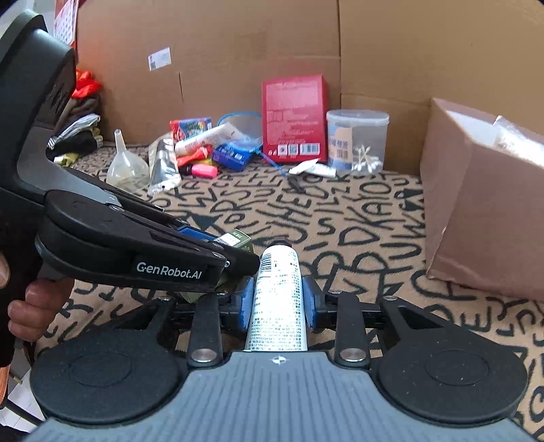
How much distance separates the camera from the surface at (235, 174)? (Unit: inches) Approximately 15.4 in.
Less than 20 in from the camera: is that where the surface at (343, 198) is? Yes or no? Yes.
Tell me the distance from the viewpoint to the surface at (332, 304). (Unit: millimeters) Approximately 98 mm.
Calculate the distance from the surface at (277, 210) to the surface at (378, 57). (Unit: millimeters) Approximately 285 mm.
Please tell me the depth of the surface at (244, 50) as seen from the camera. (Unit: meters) Approximately 0.384 m.
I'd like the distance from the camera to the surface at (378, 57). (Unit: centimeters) Approximately 31.0 cm.
